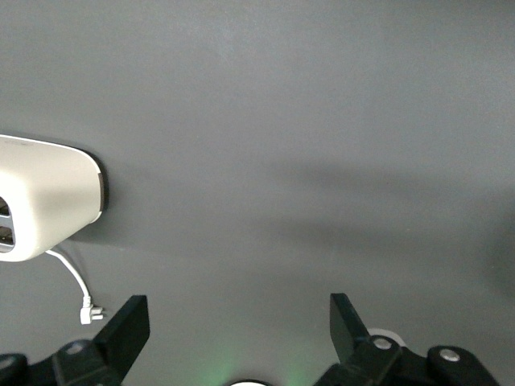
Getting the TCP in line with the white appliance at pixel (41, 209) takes 270 millimetres left and 25 millimetres up.
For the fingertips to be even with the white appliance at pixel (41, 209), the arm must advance 234 millimetres.
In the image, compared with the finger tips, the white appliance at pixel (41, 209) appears higher.
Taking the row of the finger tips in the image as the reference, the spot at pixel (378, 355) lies below it.
